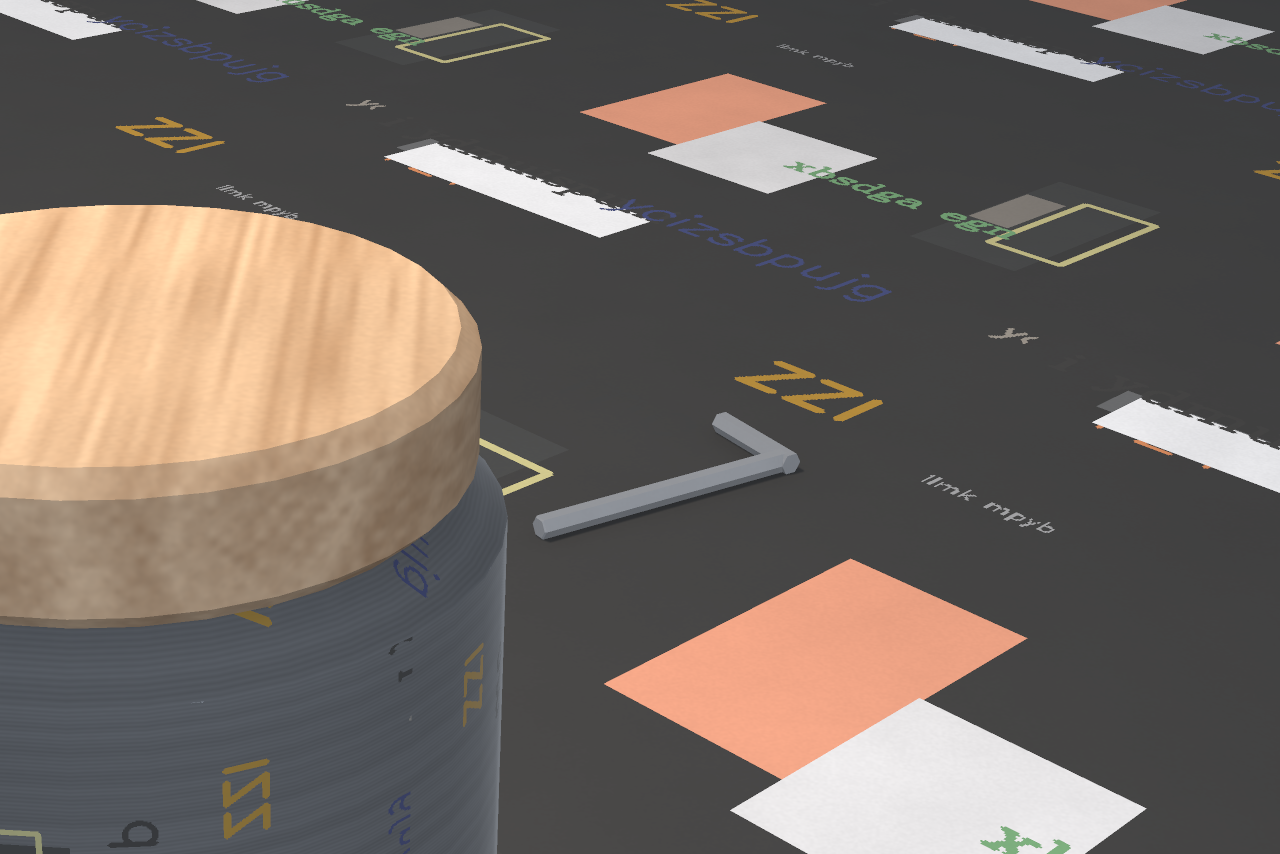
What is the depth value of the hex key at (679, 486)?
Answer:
Approx. 433 mm
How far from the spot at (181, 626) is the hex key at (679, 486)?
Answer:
Approx. 243 mm
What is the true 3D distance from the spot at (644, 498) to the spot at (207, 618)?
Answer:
Approx. 236 mm
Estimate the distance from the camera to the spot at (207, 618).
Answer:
Approx. 195 mm
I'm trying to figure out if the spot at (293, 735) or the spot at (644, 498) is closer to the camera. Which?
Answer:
The spot at (293, 735)
